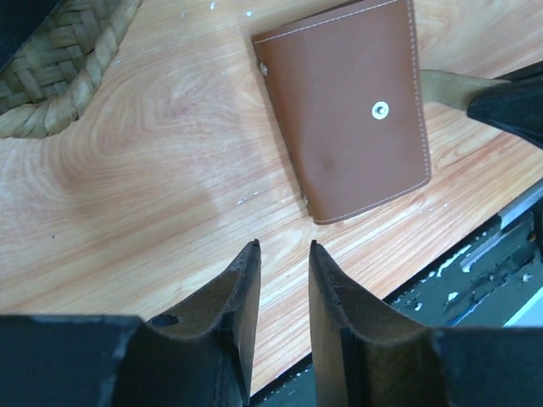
Q: please estimate depth for the point at column 176, row 69
No need to be exact.
A: 166mm
Q: From the point at column 513, row 323, how far is the point at column 8, row 122? No need to be exact.
A: 446mm
Q: Am I right that the point at column 8, row 122 is closer to the camera than the point at column 422, row 127, or not?
A: Yes
